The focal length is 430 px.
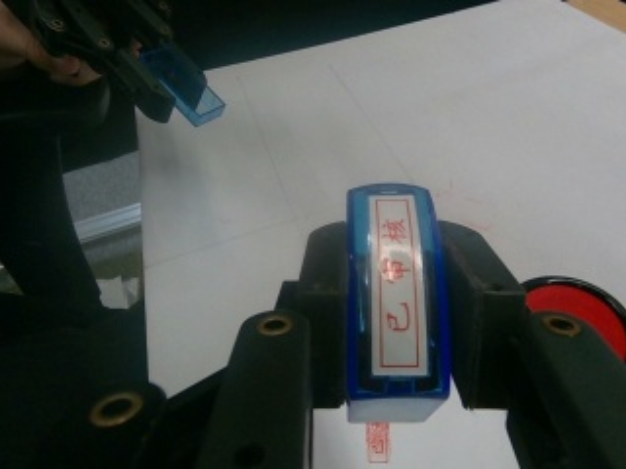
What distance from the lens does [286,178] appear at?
338mm

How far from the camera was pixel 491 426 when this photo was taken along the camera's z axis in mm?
196

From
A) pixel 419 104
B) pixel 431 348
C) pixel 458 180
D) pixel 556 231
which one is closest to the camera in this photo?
pixel 431 348

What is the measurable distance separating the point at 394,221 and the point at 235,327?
186 mm

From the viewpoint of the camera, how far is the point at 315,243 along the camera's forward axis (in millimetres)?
95

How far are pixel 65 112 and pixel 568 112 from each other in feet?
1.312

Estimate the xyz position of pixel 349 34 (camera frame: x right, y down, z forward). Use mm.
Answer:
(49, -264, 556)

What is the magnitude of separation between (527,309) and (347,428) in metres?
0.161

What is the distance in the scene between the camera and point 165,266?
297 mm

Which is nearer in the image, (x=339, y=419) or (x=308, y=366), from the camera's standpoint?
(x=308, y=366)

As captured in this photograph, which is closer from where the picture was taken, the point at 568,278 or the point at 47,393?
the point at 568,278

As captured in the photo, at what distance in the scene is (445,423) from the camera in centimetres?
20.1

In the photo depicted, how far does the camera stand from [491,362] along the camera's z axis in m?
0.074

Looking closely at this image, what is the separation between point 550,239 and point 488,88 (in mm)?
182

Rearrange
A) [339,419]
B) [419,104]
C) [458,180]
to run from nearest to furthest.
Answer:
1. [339,419]
2. [458,180]
3. [419,104]

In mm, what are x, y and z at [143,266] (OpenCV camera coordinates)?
(-115, 22, 303)

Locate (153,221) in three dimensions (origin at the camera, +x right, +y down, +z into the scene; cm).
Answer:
(-11.8, -1.0, 32.9)

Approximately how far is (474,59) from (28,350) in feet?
1.490

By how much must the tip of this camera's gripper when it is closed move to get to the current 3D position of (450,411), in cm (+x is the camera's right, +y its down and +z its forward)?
(4.9, 8.1, 9.3)

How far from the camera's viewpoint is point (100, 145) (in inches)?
49.25

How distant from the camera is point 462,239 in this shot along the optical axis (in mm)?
91

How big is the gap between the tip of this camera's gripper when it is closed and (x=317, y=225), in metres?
0.191

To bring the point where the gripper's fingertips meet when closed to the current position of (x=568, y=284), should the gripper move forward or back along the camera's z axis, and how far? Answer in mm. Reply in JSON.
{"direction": "forward", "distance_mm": 113}

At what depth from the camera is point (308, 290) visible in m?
0.077

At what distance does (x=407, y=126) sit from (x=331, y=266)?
0.997ft

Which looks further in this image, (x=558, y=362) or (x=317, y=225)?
(x=317, y=225)

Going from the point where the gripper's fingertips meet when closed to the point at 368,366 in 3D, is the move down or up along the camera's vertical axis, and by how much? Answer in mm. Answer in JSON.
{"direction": "down", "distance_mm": 19}
